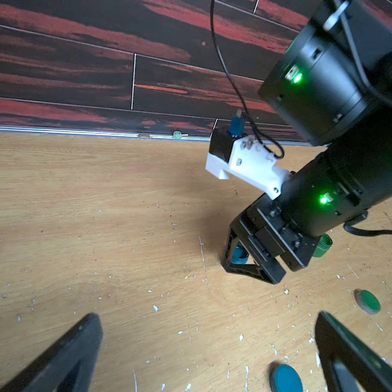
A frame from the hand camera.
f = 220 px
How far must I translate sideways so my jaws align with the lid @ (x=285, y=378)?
right: 0.089 m
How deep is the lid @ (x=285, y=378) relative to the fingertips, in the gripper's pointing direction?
around 0.068 m
